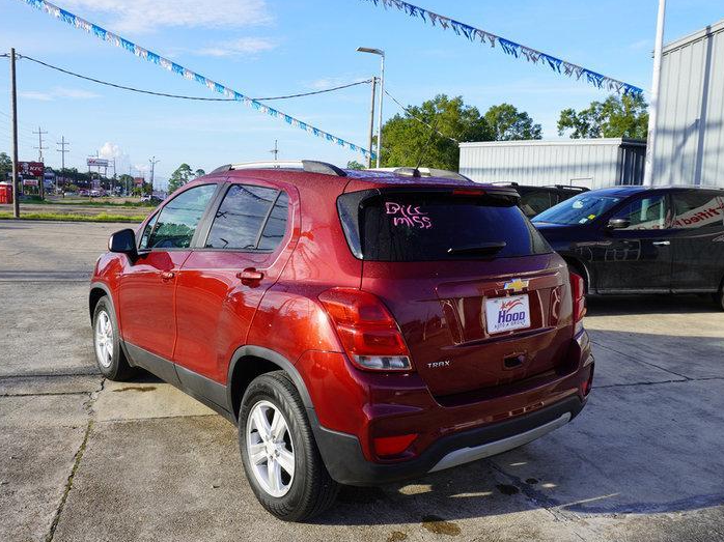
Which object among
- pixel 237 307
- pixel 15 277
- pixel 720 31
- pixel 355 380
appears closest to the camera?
pixel 355 380

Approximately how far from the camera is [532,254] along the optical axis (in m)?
3.25

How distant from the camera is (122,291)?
457cm

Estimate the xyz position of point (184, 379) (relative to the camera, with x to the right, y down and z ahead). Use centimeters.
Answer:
(-108, 66, 381)

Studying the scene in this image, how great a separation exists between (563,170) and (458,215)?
18.7 m

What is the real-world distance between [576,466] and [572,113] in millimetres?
53105

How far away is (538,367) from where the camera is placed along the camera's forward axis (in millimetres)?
3125

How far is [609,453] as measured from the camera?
382 cm

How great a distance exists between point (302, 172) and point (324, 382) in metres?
1.19

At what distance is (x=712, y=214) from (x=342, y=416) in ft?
25.2

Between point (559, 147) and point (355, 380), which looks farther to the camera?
point (559, 147)

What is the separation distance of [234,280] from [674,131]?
13175 millimetres

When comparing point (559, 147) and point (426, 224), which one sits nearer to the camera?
point (426, 224)

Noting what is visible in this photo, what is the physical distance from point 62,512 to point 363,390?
166 cm

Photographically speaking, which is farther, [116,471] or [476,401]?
[116,471]

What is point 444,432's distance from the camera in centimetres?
265

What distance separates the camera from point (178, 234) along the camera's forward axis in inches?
161

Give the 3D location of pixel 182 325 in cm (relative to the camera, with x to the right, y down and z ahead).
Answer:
(-109, 33, 379)

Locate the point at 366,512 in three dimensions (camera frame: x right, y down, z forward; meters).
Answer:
(0.02, 1.20, 3.08)

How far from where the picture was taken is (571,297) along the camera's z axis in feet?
11.0

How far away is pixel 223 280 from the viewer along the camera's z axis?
3386 mm

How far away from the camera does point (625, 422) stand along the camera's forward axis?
14.2ft

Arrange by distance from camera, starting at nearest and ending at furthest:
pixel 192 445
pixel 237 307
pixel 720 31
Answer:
pixel 237 307, pixel 192 445, pixel 720 31
